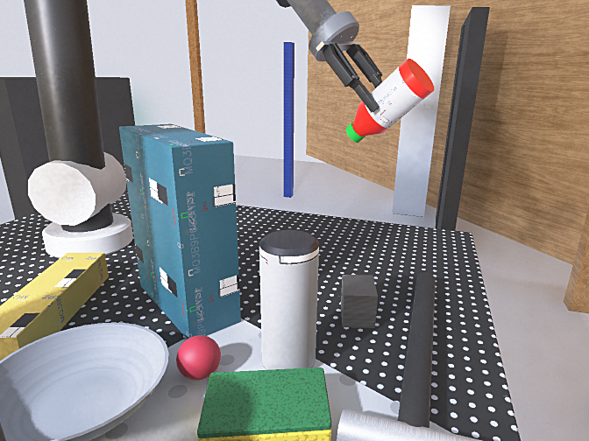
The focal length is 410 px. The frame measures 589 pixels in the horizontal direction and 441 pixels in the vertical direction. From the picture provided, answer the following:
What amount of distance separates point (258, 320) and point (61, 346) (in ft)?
0.63

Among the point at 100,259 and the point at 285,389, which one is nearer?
the point at 285,389

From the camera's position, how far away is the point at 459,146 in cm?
207.5

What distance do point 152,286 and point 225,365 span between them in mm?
161

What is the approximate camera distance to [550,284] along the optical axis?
6.771 ft

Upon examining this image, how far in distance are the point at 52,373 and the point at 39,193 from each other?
319mm

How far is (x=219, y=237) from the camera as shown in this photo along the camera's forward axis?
1.400 feet

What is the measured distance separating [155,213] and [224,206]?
0.08 meters

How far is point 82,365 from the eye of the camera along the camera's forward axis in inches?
15.71

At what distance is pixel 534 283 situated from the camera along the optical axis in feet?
6.83

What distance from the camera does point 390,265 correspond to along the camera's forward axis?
0.62 meters

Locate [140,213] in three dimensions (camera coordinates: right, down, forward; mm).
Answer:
(-176, -8, 487)

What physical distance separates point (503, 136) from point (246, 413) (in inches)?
109.54

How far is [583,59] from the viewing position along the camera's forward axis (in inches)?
82.03

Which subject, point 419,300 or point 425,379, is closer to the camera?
point 425,379

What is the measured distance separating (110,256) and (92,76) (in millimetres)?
263

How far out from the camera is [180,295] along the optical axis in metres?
0.43

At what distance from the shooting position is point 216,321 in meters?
0.46

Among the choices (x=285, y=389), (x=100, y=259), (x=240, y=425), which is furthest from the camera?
(x=100, y=259)

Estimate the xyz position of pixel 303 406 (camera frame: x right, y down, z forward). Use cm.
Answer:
(0.8, 14.4, 31.6)

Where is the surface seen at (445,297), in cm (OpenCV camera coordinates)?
(20.3, 10.3, 53.0)

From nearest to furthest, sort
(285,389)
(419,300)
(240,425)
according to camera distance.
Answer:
(240,425) → (285,389) → (419,300)

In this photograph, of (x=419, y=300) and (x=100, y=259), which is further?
(x=100, y=259)
